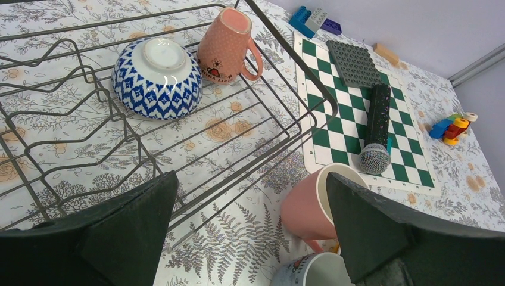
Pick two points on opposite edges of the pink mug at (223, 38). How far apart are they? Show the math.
Physical size ≈ 8.7 cm
Opposite edges: (217, 16), (235, 78)
Size in pixels = √((235 - 217)² + (78 - 16)²) = 65 px
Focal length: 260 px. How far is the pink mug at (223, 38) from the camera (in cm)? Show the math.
Depth = focal length × physical size / size in pixels = 260 × 8.7 / 65 = 34.8 cm
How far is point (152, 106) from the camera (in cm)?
30.4
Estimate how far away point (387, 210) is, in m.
0.09
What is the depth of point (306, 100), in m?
0.48
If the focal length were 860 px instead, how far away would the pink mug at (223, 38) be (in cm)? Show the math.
Depth = focal length × physical size / size in pixels = 860 × 8.7 / 65 = 115.1 cm
